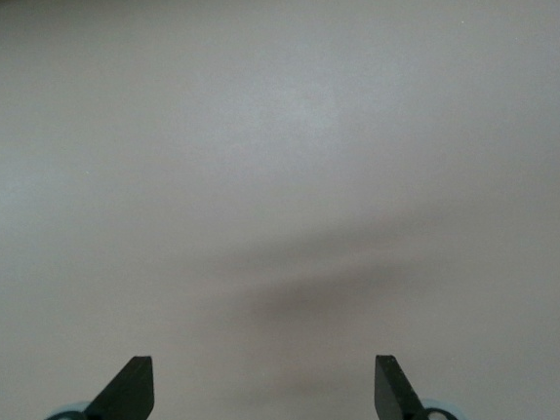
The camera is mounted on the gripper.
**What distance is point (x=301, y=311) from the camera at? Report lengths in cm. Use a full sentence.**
The depth of point (x=301, y=311) is 56.9 cm.

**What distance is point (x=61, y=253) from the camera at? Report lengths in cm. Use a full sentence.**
The depth of point (x=61, y=253) is 58.9 cm.

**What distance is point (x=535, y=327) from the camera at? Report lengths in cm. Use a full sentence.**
The depth of point (x=535, y=327) is 53.5 cm.

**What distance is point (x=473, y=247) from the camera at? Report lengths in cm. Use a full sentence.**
The depth of point (x=473, y=247) is 53.0 cm.

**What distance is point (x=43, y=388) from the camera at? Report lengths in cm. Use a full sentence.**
The depth of point (x=43, y=388) is 61.3 cm.

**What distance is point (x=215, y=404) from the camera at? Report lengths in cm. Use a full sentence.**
The depth of point (x=215, y=404) is 59.6 cm.

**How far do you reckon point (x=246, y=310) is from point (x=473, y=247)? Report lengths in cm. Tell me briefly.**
Straight-line distance, point (x=246, y=310) to point (x=473, y=247): 34.7 cm.

